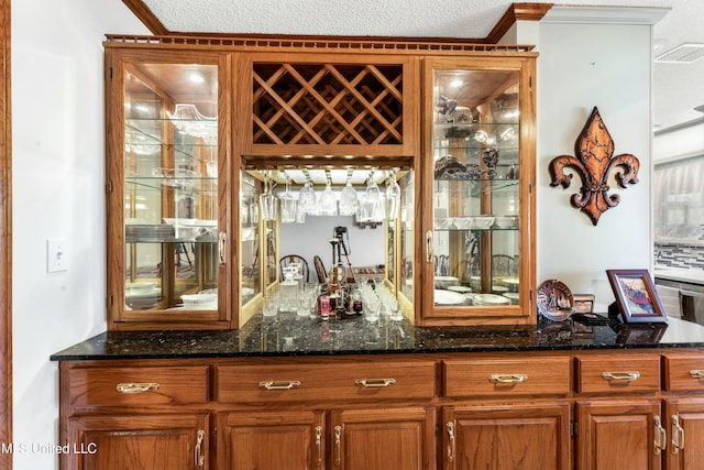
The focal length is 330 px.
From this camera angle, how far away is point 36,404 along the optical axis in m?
1.14

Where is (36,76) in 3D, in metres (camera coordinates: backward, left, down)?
(-1.15, 1.10, -0.55)

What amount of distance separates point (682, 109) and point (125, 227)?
4.58m

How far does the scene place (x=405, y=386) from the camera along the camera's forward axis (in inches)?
50.4

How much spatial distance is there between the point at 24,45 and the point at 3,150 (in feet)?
1.25

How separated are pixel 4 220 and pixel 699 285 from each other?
15.6 ft

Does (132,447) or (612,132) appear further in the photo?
(612,132)

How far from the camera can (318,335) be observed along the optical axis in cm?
145

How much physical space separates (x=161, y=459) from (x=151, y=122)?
1450 mm

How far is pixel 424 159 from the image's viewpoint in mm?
1566

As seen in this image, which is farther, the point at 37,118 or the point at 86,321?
the point at 86,321

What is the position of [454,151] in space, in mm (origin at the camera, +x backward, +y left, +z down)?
(-1696, -528, -429)

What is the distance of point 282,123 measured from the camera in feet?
5.63

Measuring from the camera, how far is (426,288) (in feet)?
5.16

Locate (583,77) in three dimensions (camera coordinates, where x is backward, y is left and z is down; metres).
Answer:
(-1.78, -1.25, -0.85)

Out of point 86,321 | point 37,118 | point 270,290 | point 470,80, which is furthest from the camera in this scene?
point 270,290

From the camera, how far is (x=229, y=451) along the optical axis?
1.24m

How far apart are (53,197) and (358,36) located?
5.39 ft

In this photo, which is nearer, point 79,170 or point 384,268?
point 79,170

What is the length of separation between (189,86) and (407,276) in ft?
4.80

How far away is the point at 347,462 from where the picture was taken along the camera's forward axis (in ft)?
4.15

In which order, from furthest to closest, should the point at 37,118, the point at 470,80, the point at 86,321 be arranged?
the point at 470,80 > the point at 86,321 > the point at 37,118

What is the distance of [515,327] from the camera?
1579 mm
